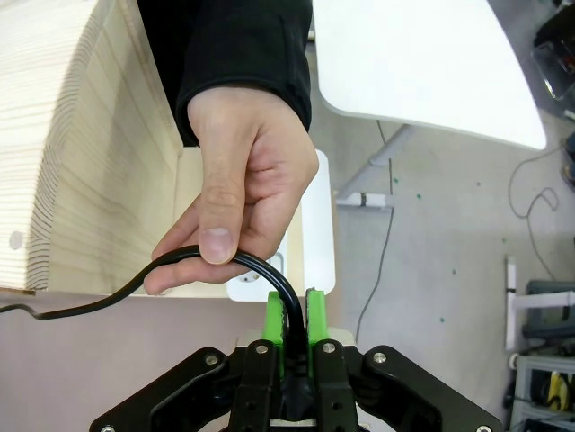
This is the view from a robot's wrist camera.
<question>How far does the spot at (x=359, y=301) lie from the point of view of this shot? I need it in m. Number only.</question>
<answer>1.36</answer>
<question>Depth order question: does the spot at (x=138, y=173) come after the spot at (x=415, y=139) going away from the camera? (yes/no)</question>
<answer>no</answer>
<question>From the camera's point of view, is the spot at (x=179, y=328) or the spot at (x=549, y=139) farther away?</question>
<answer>spot at (x=549, y=139)</answer>
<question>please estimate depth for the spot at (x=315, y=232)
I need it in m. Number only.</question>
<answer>0.42</answer>
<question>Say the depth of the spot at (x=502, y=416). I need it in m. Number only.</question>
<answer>1.33</answer>
